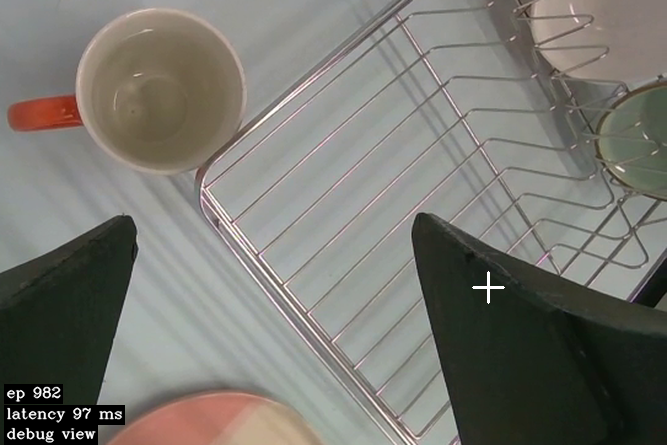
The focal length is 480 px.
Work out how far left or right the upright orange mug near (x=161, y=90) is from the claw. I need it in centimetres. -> 8 centimeters left
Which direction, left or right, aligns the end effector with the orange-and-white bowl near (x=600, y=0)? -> Right
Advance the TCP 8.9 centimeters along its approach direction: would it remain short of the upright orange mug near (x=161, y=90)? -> Yes
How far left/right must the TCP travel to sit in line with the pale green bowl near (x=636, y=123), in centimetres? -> 30 centimeters right
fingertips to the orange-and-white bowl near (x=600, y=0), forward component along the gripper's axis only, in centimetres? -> Around 26 centimeters
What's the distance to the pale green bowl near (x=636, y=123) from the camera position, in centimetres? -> Around 40 centimeters
